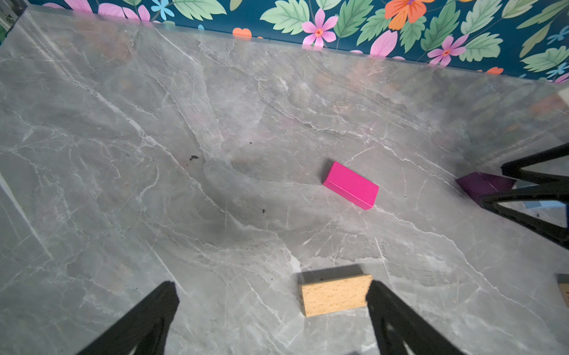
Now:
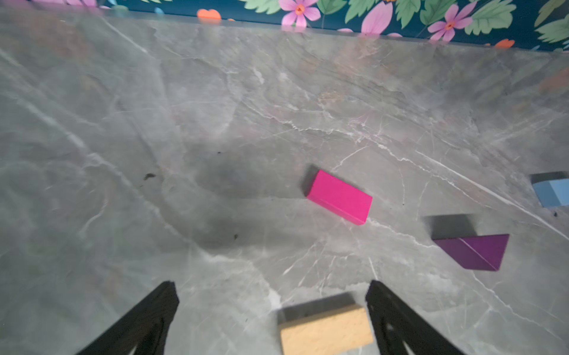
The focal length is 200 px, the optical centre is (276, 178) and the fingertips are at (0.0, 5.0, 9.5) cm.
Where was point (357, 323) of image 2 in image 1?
[365, 286]
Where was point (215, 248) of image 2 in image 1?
[246, 219]
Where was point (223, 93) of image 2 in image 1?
[254, 96]
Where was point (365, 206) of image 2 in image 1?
[373, 194]
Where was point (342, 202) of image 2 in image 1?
[353, 189]
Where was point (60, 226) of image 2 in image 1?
[121, 191]
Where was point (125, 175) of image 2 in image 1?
[174, 156]
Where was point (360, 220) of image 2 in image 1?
[369, 204]
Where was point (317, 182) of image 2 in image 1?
[332, 172]
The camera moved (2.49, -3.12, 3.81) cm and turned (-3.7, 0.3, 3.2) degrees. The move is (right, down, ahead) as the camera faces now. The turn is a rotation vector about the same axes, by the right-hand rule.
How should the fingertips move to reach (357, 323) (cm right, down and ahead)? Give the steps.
In image 1: (365, 286)
Lens distortion: small
With the camera's turn undone = (365, 286) rotated by (3.7, -0.3, -3.2) degrees = (366, 265)
Parallax in y = 265 - 323 = -58 px
Pixels from centre = 265 - 178 = 87 px
Depth = (focal length * move down - pixels from centre * move ahead) / parallax = (200 * (-3.12) - 87 * 3.81) / (-58) = (-624 - 331.47) / (-58) = -955.47 / (-58) = 16.5 cm
Right of the camera ~ 6.8 cm
Down from the camera ~ 11.3 cm
From the fingertips = (right, down, depth) - fingertips = (6.8, 11.3, 16.5) - (0.0, 5.0, 9.5) = (6.8, 6.3, 7.0) cm
Between the fingers? no
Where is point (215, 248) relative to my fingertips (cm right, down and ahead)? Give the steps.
In image 1: (246, 219)
Lens distortion: small
With the camera's turn undone = (246, 219) rotated by (3.7, -0.3, -3.2) degrees = (247, 207)
Parallax in y = 207 - 248 = -41 px
Pixels from centre = 207 - 178 = 29 px
Depth = (focal length * move down - pixels from centre * move ahead) / parallax = (200 * (-3.12) - 29 * 3.81) / (-41) = (-624 - 110.49) / (-41) = -734.49 / (-41) = 17.9 cm
Right of the camera ~ -5.4 cm
Down from the camera ~ 5.9 cm
From the fingertips = (right, down, depth) - fingertips = (-5.4, 5.9, 17.9) - (0.0, 5.0, 9.5) = (-5.4, 0.9, 8.4) cm
Between the fingers? no
